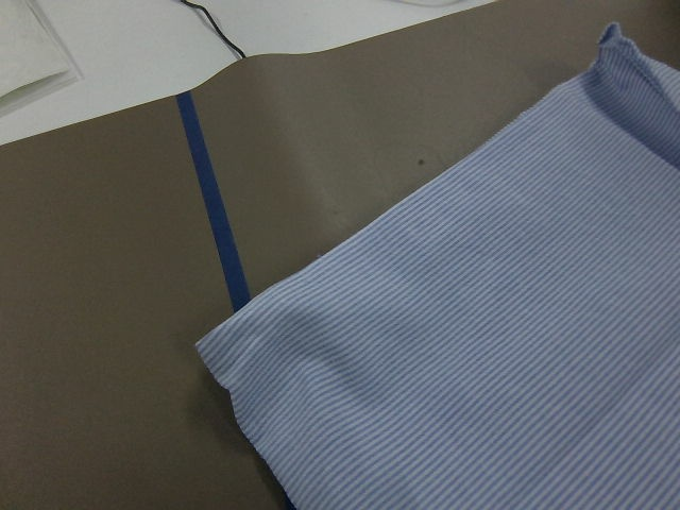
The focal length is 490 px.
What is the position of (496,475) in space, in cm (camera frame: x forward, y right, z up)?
(20.0, 6.3, -8.8)

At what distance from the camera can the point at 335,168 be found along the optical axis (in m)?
0.289

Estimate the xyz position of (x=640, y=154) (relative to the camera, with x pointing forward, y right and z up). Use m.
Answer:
(0.276, 0.168, 0.058)

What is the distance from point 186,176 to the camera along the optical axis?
11.55 inches

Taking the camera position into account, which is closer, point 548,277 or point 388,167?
point 548,277

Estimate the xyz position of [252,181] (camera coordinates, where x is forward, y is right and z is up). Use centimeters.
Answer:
(28.8, -5.1, 4.5)

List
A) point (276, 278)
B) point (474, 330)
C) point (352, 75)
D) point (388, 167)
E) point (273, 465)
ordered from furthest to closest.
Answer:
1. point (352, 75)
2. point (388, 167)
3. point (276, 278)
4. point (474, 330)
5. point (273, 465)

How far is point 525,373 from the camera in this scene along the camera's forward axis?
8.63 inches

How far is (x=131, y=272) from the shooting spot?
263 millimetres

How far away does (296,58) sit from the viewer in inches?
13.29

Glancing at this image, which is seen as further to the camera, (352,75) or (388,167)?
(352,75)

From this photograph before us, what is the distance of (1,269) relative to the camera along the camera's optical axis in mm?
269

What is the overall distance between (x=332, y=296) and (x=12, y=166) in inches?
8.93

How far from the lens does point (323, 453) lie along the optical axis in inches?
8.06

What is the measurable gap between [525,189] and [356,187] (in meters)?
0.092

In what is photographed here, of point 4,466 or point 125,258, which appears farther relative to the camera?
point 125,258

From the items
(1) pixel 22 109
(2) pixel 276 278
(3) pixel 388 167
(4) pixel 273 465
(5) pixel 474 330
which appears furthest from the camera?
(1) pixel 22 109

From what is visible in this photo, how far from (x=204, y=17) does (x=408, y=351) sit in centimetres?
47.4

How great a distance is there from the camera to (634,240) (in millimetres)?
250

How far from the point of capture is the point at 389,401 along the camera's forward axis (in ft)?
0.711

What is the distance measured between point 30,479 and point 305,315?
13.9 cm

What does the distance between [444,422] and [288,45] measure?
42.8 cm

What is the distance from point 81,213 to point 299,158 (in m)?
0.129
